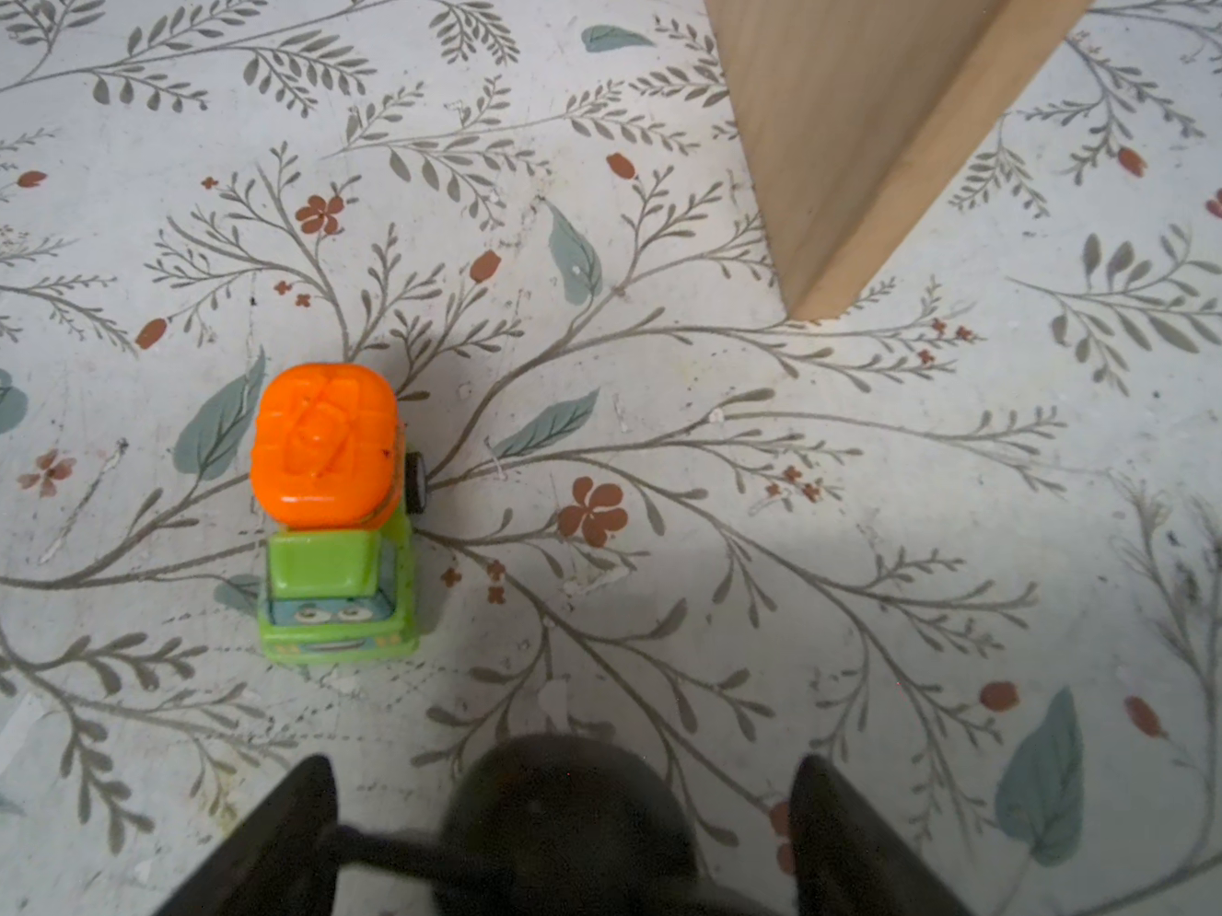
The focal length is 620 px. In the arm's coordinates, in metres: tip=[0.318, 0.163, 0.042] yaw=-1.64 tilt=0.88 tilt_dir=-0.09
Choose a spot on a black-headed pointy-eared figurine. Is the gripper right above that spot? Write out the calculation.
Black-headed pointy-eared figurine: at (565, 852)
Spot straight below the gripper: (560, 788)
Gap right in the image ≈ 0.000 m
Gap up in the image ≈ -0.005 m
Image right, in the arm's axes = (cos(yaw), sin(yaw)) = (cos(-1.64), sin(-1.64)) = (-0.069, -0.998)
Image up, in the arm's axes = (-sin(yaw), cos(yaw)) = (0.998, -0.069)
Move = gap right · image right + gap up · image up = 0.000 · (-0.069, -0.998) + (-0.005) · (0.998, -0.069) = (-0.005, 0.000) m
Target = tip + move = (0.318, 0.163) + (-0.005, 0.000) = (0.313, 0.163) m
Distance to move = √((-0.005)² + 0.000²) = 0.005 m
Lined up (within 0.02 m)? 0.005 < 0.02, so yes
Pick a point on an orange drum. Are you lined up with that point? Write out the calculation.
Orange drum: at (331, 520)
Spot straight below the gripper: (560, 788)
Gap right in the image ≈ -0.040 m
Gap up in the image ≈ 0.040 m
Image right, in the arm's axes = (cos(yaw), sin(yaw)) = (cos(-1.64), sin(-1.64)) = (-0.069, -0.998)
Image up, in the arm's axes = (-sin(yaw), cos(yaw)) = (0.998, -0.069)
Move = gap right · image right + gap up · image up = -0.040 · (-0.069, -0.998) + 0.040 · (0.998, -0.069) = (0.043, 0.037) m
Target = tip + move = (0.318, 0.163) + (0.043, 0.037) = (0.361, 0.200) m
Distance to move = √(0.043² + 0.037²) = 0.057 m
Lined up (within 0.02 m)? 0.057 ≥ 0.02, so no
